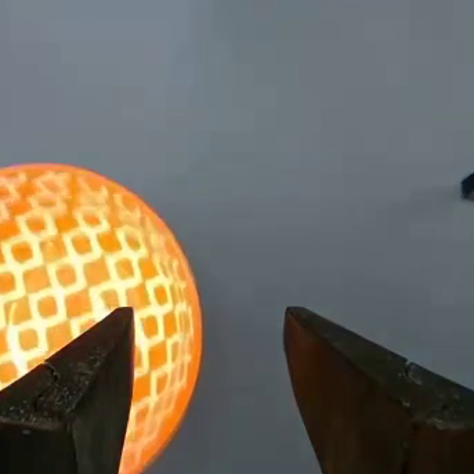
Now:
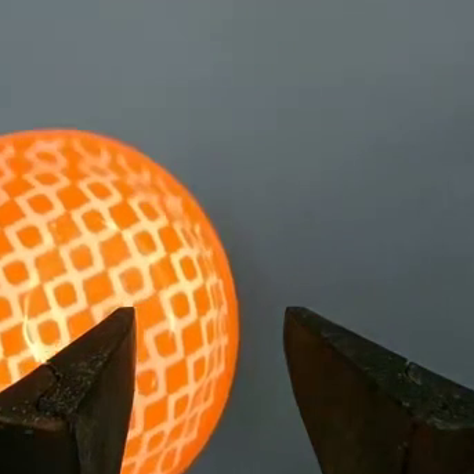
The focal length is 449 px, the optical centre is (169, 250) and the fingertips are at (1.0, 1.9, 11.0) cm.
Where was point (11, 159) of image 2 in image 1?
[21, 184]
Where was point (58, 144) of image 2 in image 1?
[65, 177]
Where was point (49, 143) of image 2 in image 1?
[57, 175]
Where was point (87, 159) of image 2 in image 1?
[87, 193]
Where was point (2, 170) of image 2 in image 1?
[10, 192]
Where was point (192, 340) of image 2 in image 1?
[158, 357]
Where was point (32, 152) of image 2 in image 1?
[40, 181]
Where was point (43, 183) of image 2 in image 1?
[43, 206]
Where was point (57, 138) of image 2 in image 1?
[65, 173]
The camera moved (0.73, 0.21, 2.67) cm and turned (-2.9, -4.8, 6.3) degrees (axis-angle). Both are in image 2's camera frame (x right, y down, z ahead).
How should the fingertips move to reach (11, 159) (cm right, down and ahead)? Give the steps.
Same point in image 1: (21, 184)
Lens distortion: small
With the camera's turn undone = (21, 184) rotated by (2.9, 4.8, -6.3) degrees = (53, 177)
Disparity in x = 53 − 11 = 42 px
Pixels from centre = 53 − 169 = -116 px
Depth = (focal length × move right − pixels from centre × move ahead) ÷ disparity = (449 × 0.73 − (-116) × 2.67) ÷ 42 = (327.77 − (-309.72)) ÷ 42 = 637.49 ÷ 42 = 15.2 cm
Right of the camera = (x − centre x) × depth ÷ focal length = (11 − 169) × 15.2 ÷ 449 = -5.3 cm
Down from the camera = (y − centre y) × depth ÷ focal length = (159 − 250) × 15.2 ÷ 449 = -3.1 cm
From the fingertips = (right, down, depth) − fingertips = (-5.3, -3.1, 15.2) − (1.0, 1.9, 11.0) = (-6.3, -5.0, 4.2) cm
Between the fingers? no
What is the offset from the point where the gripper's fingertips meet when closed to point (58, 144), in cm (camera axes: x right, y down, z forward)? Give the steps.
Same point in image 1: (65, 177)
Lens distortion: small
With the camera's turn undone = (65, 177) rotated by (2.9, 4.8, -6.3) degrees = (95, 165)
Disparity in x = 95 − 58 = 37 px
Pixels from centre = 95 − 169 = -74 px
Depth = (focal length × move right − pixels from centre × move ahead) ÷ disparity = (449 × 0.73 − (-74) × 2.67) ÷ 37 = (327.77 − (-197.58)) ÷ 37 = 525.35 ÷ 37 = 14.2 cm
Right of the camera = (x − centre x) × depth ÷ focal length = (58 − 169) × 14.2 ÷ 449 = -3.5 cm
Down from the camera = (y − centre y) × depth ÷ focal length = (144 − 250) × 14.2 ÷ 449 = -3.4 cm
From the fingertips = (right, down, depth) − fingertips = (-3.5, -3.4, 14.2) − (1.0, 1.9, 11.0) = (-4.5, -5.3, 3.2) cm
Between the fingers? no
